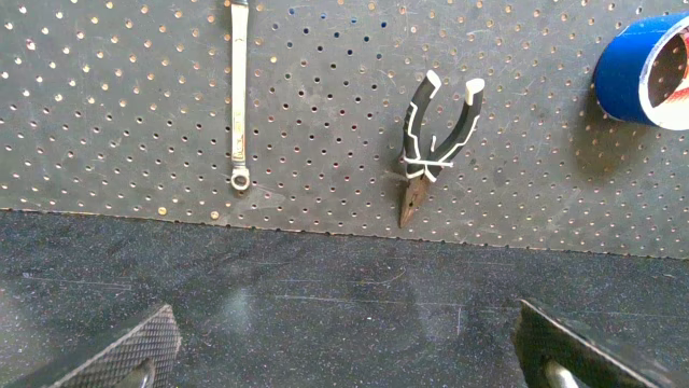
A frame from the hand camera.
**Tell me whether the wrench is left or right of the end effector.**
left

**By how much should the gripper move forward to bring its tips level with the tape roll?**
0.240 metres

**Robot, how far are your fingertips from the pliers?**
0.238 metres

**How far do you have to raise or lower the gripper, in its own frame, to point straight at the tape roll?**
0.037 metres up

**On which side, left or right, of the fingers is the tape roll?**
right

